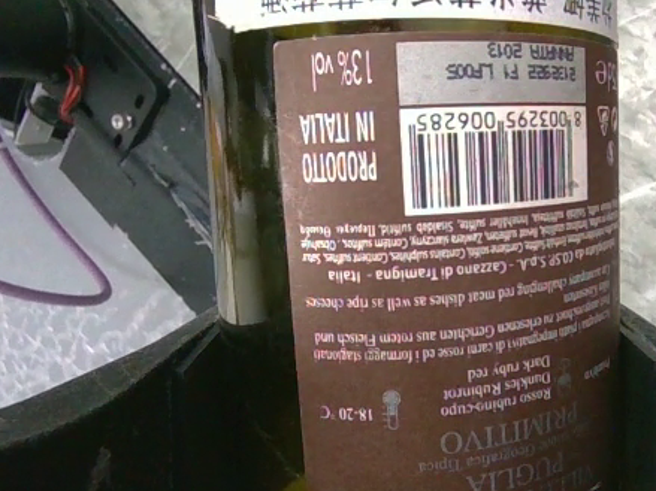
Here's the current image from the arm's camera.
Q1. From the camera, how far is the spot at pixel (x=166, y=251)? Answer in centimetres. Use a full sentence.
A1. From the lens, the spot at pixel (x=166, y=251) is about 47.4 centimetres away.

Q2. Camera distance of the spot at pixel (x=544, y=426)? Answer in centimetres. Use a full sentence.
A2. The spot at pixel (x=544, y=426) is at a depth of 9.2 centimetres.

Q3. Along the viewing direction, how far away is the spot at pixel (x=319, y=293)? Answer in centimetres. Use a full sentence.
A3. The distance from the camera to the spot at pixel (x=319, y=293) is 9.1 centimetres.

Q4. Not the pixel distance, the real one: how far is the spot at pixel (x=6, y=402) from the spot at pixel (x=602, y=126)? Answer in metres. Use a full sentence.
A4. Taking depth into account, the spot at pixel (x=6, y=402) and the spot at pixel (x=602, y=126) are 0.624 metres apart.

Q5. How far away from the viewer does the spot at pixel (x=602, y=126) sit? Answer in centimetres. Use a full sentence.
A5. The estimated depth of the spot at pixel (x=602, y=126) from the camera is 9.5 centimetres.

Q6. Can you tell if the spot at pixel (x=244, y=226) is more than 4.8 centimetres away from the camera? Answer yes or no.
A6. yes

